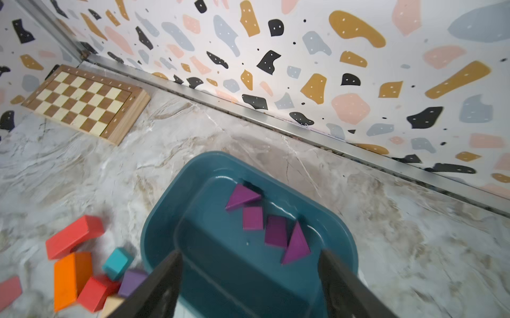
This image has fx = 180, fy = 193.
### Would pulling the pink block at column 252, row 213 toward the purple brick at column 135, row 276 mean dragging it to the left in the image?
yes

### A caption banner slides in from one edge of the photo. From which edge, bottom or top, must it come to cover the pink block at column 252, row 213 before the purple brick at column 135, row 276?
top

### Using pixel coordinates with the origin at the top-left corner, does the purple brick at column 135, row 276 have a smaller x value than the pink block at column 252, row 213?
yes

